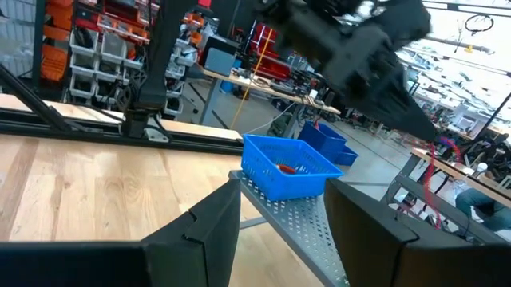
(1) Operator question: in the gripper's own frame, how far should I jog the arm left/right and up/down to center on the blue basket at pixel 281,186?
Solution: Right: 0.9 inches, down: 5.2 inches.
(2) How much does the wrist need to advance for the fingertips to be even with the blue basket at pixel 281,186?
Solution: Roughly 9.0 inches.
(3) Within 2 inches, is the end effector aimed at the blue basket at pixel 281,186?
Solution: No.
